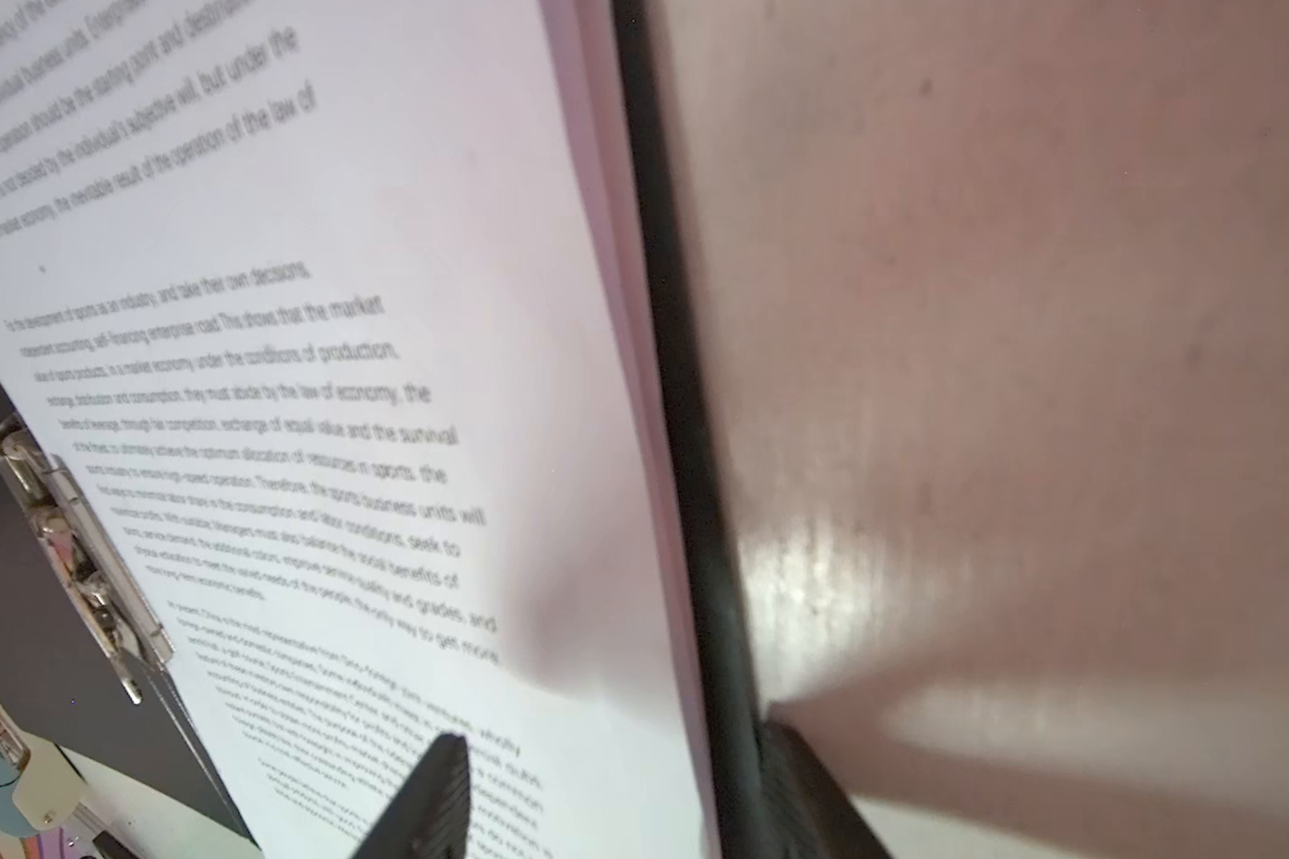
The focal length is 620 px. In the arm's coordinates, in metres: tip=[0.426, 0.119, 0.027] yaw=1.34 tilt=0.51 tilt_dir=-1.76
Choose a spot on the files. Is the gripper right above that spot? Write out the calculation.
Files: at (328, 149)
Where the gripper would land: (626, 719)
Error right in the picture ≈ -0.040 m
Error up in the picture ≈ 0.079 m
Picture right, in the arm's axes = (cos(yaw), sin(yaw)) = (cos(1.34), sin(1.34)) = (0.229, 0.973)
Picture up, in the arm's axes = (-sin(yaw), cos(yaw)) = (-0.973, 0.229)
Move = error right · picture right + error up · picture up = -0.040 · (0.229, 0.973) + 0.079 · (-0.973, 0.229) = (-0.086, -0.021) m
Target = tip + move = (0.426, 0.119) + (-0.086, -0.021) = (0.340, 0.098) m
Distance to move = √((-0.086)² + (-0.021)²) = 0.089 m
Lined up (within 0.02 m)? 0.089 ≥ 0.02, so no
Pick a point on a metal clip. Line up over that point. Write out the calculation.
Metal clip: at (79, 552)
Where the gripper would land: (626, 719)
Error right in the picture ≈ -0.190 m
Error up in the picture ≈ -0.040 m, after correcting for the viewing angle (in raw pixels, the point is above the landing spot)
Picture right, in the arm's axes = (cos(yaw), sin(yaw)) = (cos(1.34), sin(1.34)) = (0.229, 0.973)
Picture up, in the arm's axes = (-sin(yaw), cos(yaw)) = (-0.973, 0.229)
Move = error right · picture right + error up · picture up = -0.190 · (0.229, 0.973) + (-0.040) · (-0.973, 0.229) = (-0.005, -0.194) m
Target = tip + move = (0.426, 0.119) + (-0.005, -0.194) = (0.421, -0.075) m
Distance to move = √((-0.005)² + (-0.194)²) = 0.194 m
Lined up before moving (within 0.02 m)? 0.194 ≥ 0.02, so no
